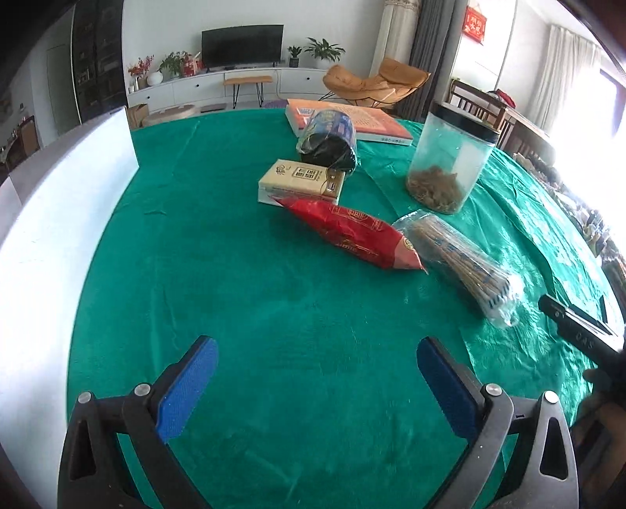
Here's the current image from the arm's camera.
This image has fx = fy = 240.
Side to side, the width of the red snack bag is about 3 cm.
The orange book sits 35 cm from the camera.
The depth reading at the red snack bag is 18 cm.
